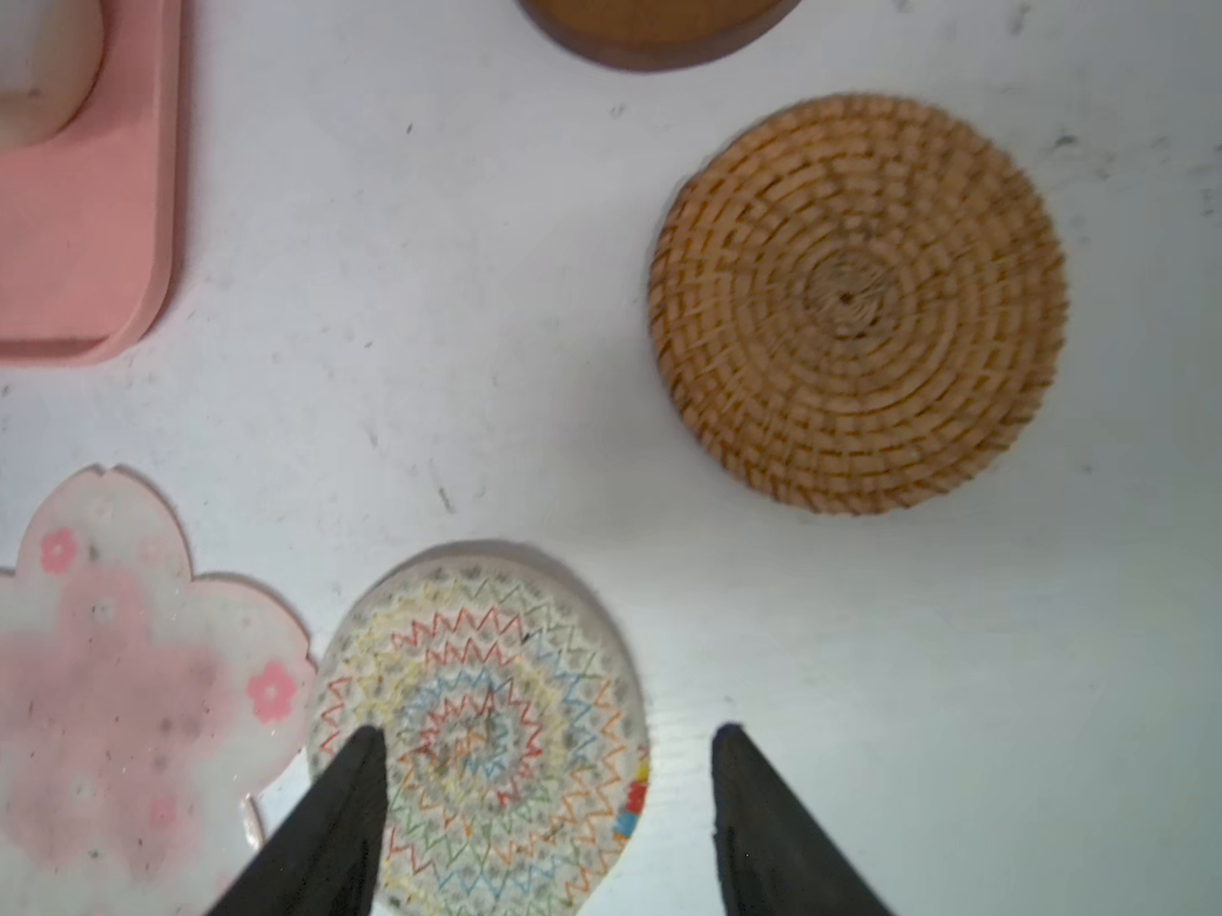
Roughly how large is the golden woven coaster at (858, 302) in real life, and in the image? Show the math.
Actual size ≈ 10.6 cm
Edge pixels: (726, 149), (991, 459)
Size in pixels = √((991 − 726)² + (459 − 149)²) = 408 px
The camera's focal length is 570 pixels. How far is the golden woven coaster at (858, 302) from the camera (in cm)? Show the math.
Depth = focal length × actual size / size in pixels = 570 × 10.6 / 408 = 14.8 cm
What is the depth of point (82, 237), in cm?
19.6
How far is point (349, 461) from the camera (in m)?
0.183
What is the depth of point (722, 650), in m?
0.163
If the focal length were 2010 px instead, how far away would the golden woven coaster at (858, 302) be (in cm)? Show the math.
Depth = focal length × actual size / size in pixels = 2010 × 10.6 / 408 = 52.2 cm
